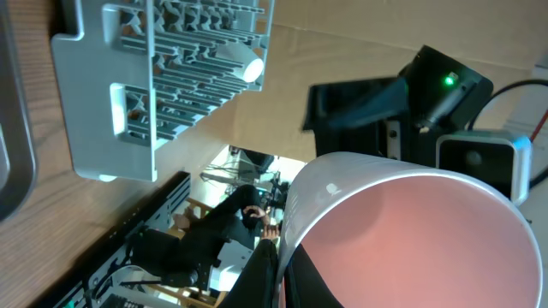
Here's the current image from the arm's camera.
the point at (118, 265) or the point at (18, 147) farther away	the point at (118, 265)
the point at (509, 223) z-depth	0.081 metres
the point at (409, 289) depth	0.116 metres
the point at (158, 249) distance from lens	0.440 metres
